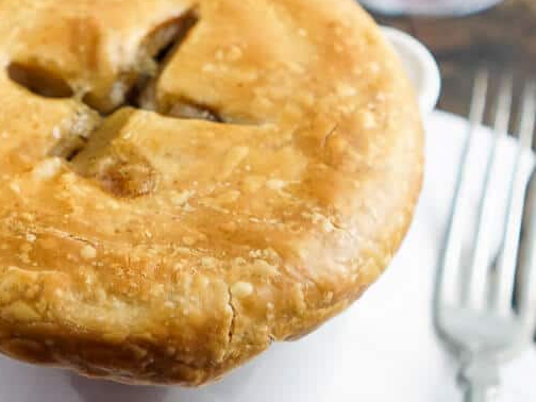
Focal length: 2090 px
The cross-shaped slit in crust @ 120,100 is at a depth of 46.2 centimeters.
Straight-line distance, the golden baked pie crust @ 103,171 to the white ceramic ramekin @ 59,398: 4.8 centimeters.
Seen from the camera, the white ceramic ramekin @ 59,398 lies at a depth of 41.4 centimeters.
As far as I can tell, the golden baked pie crust @ 103,171 is 43.4 centimeters from the camera.
The depth of pixel 210,330 is 40.0 centimeters.
A string stretched from pixel 210,330 to the cross-shaped slit in crust @ 120,100 would measure 7.6 centimeters.
